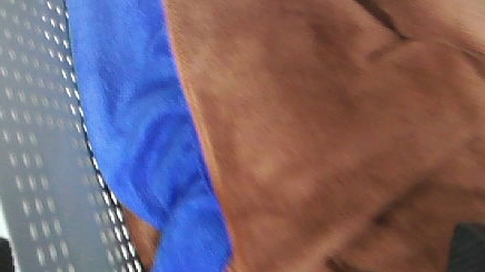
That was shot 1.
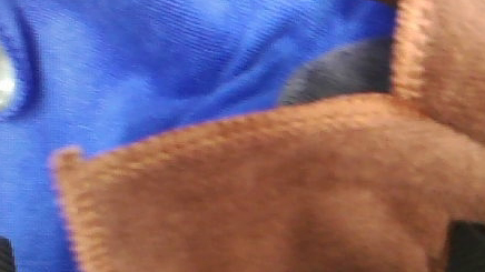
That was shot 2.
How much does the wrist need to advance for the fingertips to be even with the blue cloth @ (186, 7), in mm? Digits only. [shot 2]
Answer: 69
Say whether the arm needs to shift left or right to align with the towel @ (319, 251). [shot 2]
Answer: right
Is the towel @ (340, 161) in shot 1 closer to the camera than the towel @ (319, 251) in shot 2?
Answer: Nope.
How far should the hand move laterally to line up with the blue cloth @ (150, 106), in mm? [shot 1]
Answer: 39 left
